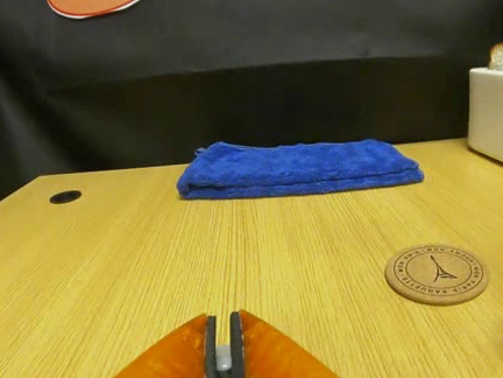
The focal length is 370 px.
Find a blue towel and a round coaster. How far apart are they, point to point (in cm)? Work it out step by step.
Blue towel: at (235, 172), depth ≈ 50.2 cm
Round coaster: at (438, 273), depth ≈ 24.3 cm
Difference across the image ≈ 17.6 cm
Depth difference = 50.2 − 24.3 = 25.9 cm
Straight-line distance = √(difference across the image² + depth difference²) = √(17.6² + 25.9²) = 31.3 cm
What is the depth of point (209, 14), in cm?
57.6
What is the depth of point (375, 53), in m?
0.54
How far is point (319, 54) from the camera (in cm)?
56.0
